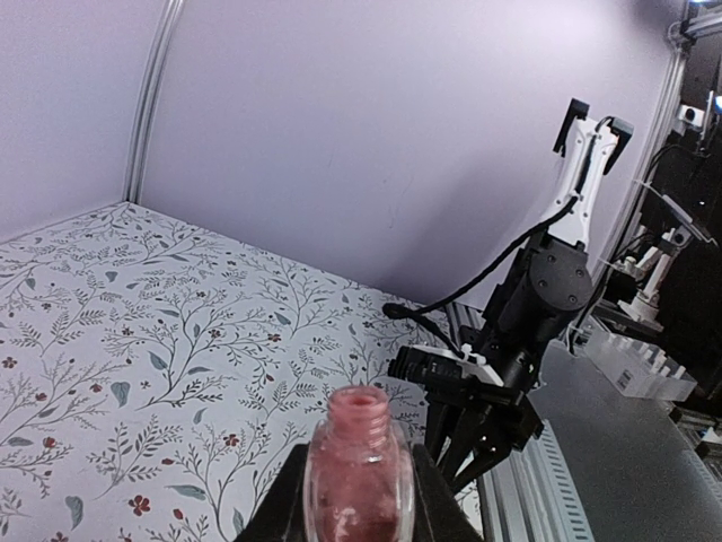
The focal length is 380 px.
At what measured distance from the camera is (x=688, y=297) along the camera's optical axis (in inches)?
39.09

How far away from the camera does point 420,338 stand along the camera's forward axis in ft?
1.931

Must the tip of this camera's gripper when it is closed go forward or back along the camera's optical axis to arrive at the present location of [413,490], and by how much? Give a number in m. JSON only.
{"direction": "back", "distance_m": 0.026}

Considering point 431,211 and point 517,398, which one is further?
point 431,211

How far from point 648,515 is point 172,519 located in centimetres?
51.9

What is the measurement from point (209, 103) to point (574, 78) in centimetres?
71.9

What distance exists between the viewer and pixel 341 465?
70 millimetres

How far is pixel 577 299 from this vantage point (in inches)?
10.38

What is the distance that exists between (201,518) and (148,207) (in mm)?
724

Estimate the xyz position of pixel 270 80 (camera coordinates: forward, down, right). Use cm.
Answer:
(66.2, -35.1, -16.6)

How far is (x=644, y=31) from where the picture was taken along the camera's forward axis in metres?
0.538

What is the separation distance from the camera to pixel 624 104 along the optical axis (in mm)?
596

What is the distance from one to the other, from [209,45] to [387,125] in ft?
1.312

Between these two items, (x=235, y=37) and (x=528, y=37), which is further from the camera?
(x=235, y=37)

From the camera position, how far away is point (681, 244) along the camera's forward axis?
2.260ft

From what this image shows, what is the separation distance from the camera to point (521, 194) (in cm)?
67.9

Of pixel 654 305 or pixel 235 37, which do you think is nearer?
pixel 235 37

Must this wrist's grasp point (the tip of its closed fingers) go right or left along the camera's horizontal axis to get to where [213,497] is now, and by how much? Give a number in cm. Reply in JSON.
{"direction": "left", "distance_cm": 11.0}

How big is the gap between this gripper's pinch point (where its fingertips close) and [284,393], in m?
0.309

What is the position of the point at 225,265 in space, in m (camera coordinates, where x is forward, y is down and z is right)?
(0.602, 0.001, -0.216)

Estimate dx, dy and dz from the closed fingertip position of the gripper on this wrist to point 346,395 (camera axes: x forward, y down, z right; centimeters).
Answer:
(-2.1, -2.6, -0.2)

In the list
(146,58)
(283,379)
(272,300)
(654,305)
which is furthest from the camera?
(654,305)

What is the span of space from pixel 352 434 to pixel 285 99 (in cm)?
70.5

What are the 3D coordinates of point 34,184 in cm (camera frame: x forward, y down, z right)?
(47.0, -13.4, -53.4)

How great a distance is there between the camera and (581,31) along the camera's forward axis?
56.3cm

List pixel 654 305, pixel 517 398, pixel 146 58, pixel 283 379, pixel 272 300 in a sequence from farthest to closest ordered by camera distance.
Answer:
1. pixel 654 305
2. pixel 146 58
3. pixel 272 300
4. pixel 283 379
5. pixel 517 398

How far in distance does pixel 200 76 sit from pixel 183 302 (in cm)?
48.1
